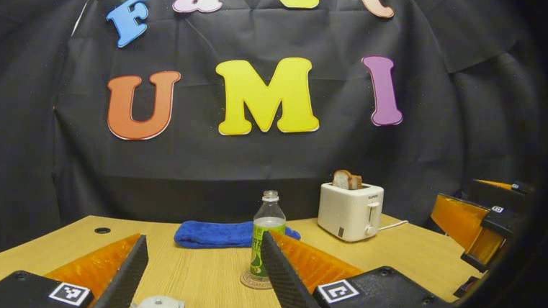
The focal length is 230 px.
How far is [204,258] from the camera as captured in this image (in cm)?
46.8

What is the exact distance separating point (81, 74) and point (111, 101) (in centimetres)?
23.3

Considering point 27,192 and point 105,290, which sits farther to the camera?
point 27,192

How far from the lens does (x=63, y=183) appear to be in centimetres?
61.7

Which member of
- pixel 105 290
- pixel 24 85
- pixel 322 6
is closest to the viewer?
pixel 105 290

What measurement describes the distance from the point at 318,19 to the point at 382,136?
1.817 ft

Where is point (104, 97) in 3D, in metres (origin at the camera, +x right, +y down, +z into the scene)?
(-0.643, -0.252, 0.685)

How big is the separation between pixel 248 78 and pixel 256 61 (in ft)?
0.272

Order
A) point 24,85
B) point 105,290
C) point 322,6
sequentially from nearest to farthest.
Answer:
point 105,290 → point 24,85 → point 322,6

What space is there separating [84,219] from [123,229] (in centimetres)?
19.4

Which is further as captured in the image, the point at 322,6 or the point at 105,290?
the point at 322,6

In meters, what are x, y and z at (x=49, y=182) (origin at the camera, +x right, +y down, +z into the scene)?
(-0.852, 0.150, 0.571)

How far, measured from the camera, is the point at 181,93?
72.1 centimetres

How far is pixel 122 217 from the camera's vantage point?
2.241ft

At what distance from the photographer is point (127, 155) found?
0.684 meters

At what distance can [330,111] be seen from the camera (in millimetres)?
757

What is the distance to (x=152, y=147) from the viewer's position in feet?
2.296

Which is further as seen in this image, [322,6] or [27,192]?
[322,6]

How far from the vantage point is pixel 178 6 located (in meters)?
0.733

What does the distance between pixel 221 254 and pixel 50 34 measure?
3.889ft

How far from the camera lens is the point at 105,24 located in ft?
2.232

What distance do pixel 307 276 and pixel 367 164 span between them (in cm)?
74.6

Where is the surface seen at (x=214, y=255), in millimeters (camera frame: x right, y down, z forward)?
(-123, 277, 487)
